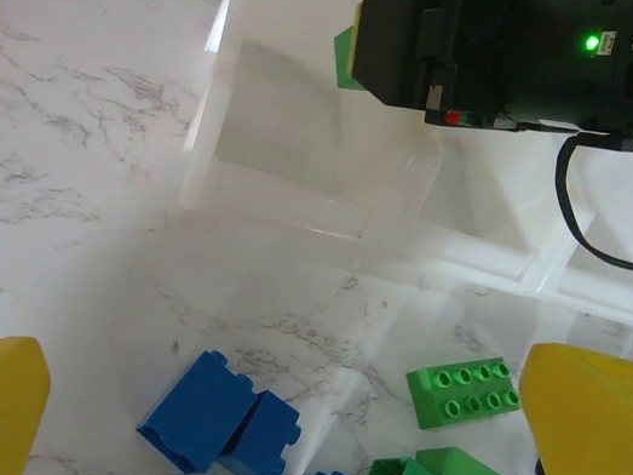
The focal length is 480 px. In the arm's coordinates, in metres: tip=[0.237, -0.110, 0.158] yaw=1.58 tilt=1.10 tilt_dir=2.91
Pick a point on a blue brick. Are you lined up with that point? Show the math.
Blue brick: pixel (217, 416)
Where the gripper would land if lowered straight down: (157, 425)
Offset right in the image: about 0.024 m
Offset up in the image: about 0.005 m
Image right, in the arm's axes = (cos(yaw), sin(yaw)) = (cos(1.58), sin(1.58)) = (-0.009, 1.000)
Image up, in the arm's axes = (-sin(yaw), cos(yaw)) = (-1.000, -0.009)
Move = offset right * image right + offset up * image up = 0.024 * (-0.009, 1.000) + 0.005 * (-1.000, -0.009) = (-0.005, 0.024) m
Target = tip + move = (0.237, -0.110) + (-0.005, 0.024) = (0.232, -0.086) m
Distance to move = sqrt((-0.005)^2 + 0.024^2) = 0.025 m
Lined up (within 0.02 m)? 0.025 >= 0.02, so no
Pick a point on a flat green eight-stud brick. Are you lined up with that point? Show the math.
Flat green eight-stud brick: pixel (462, 391)
Where the gripper would land if lowered straight down: (157, 425)
Offset right in the image: about 0.171 m
Offset up in the image: about 0.028 m
Image right, in the arm's axes = (cos(yaw), sin(yaw)) = (cos(1.58), sin(1.58)) = (-0.009, 1.000)
Image up, in the arm's axes = (-sin(yaw), cos(yaw)) = (-1.000, -0.009)
Move = offset right * image right + offset up * image up = 0.171 * (-0.009, 1.000) + 0.028 * (-1.000, -0.009) = (-0.030, 0.171) m
Target = tip + move = (0.237, -0.110) + (-0.030, 0.171) = (0.207, 0.061) m
Distance to move = sqrt((-0.030)^2 + 0.171^2) = 0.174 m
Lined up (within 0.02 m)? 0.174 >= 0.02, so no
